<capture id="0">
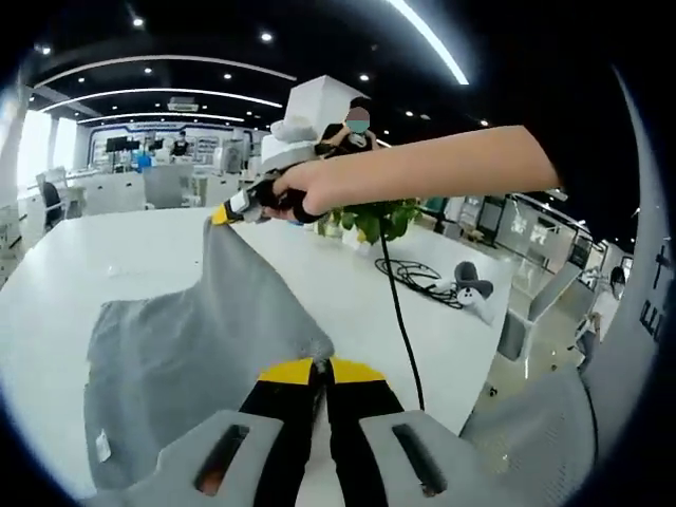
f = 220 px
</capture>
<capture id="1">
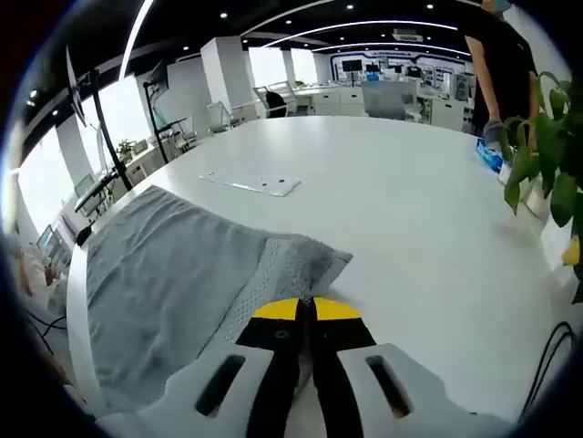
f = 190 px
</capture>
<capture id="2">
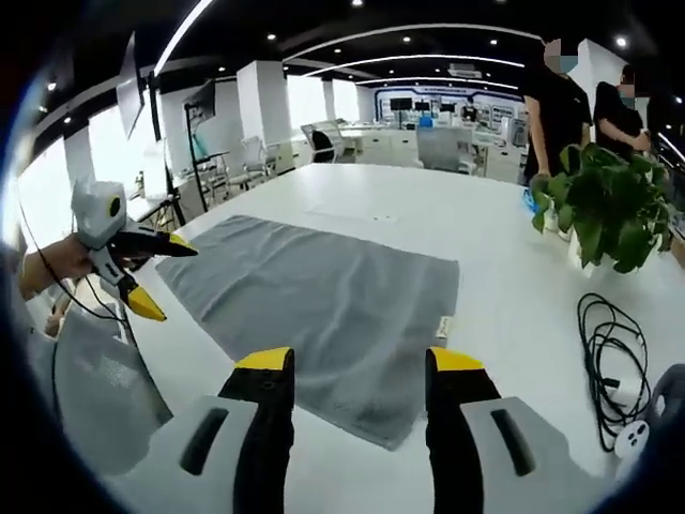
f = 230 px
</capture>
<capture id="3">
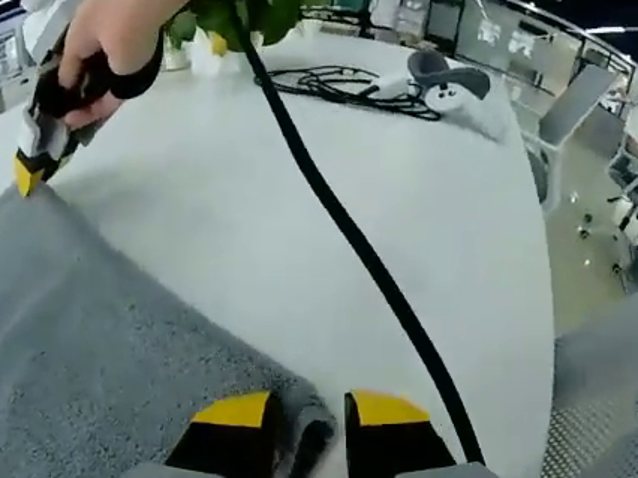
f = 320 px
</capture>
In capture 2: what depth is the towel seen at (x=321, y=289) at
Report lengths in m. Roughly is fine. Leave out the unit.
0.4
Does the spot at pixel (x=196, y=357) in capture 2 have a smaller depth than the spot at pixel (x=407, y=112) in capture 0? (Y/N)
Y
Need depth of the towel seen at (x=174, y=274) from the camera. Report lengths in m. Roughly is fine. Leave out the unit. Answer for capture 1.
0.2
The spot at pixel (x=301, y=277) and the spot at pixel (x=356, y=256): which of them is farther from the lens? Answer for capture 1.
spot at pixel (x=356, y=256)
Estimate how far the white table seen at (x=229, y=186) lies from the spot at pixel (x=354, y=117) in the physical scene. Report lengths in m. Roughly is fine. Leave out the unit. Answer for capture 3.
0.2
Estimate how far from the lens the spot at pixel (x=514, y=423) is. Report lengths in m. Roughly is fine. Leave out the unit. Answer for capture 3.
0.1
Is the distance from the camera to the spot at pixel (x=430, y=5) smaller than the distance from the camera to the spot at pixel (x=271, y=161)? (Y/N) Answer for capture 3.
N
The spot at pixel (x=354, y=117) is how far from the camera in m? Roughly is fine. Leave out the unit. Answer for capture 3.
0.4
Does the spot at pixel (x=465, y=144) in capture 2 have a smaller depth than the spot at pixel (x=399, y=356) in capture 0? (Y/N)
N
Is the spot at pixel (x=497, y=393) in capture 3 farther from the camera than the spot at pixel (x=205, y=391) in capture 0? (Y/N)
N
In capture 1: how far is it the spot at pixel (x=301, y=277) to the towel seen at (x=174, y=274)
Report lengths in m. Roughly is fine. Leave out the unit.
0.2
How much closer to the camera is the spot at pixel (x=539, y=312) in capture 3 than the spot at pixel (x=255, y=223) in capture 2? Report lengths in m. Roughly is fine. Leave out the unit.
0.5
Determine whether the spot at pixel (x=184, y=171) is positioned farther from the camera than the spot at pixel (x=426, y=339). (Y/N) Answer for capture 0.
Y
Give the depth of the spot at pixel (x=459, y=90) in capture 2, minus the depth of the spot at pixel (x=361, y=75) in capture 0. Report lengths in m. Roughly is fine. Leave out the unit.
2.2
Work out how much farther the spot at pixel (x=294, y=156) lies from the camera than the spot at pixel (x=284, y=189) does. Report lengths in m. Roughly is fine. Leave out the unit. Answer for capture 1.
0.1
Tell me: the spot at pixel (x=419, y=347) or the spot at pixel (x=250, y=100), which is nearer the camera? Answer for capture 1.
spot at pixel (x=419, y=347)
